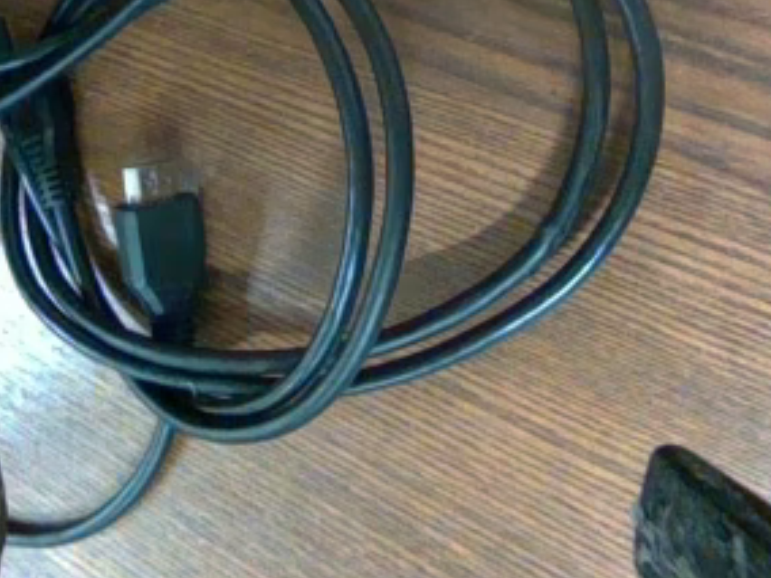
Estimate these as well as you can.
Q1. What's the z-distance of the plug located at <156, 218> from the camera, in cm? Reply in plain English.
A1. Relative to the camera, the plug located at <156, 218> sits at a depth of 22.6 cm.

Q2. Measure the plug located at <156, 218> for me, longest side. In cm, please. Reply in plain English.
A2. The longest side of the plug located at <156, 218> is approximately 4.7 cm.

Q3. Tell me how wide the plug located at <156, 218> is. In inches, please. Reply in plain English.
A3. The plug located at <156, 218> is roughly 0.9 in across.

